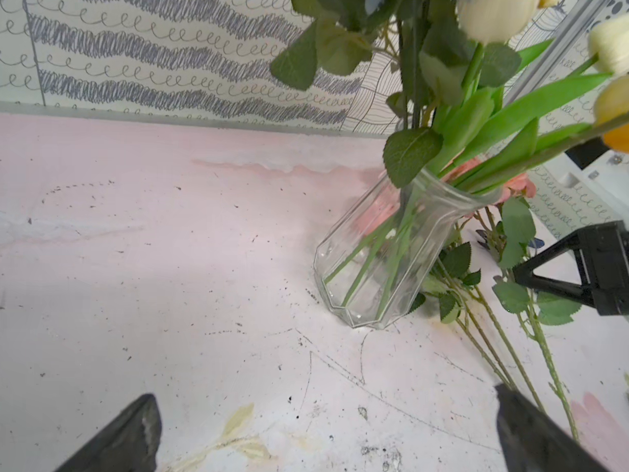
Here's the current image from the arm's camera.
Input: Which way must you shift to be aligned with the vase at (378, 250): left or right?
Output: That's right.
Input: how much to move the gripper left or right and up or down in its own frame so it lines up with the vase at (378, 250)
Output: Move 44 millimeters to the right and 74 millimeters down.
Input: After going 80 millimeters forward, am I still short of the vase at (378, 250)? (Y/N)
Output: Y
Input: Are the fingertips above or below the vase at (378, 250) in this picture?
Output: In the picture, the fingertips are below the vase at (378, 250).
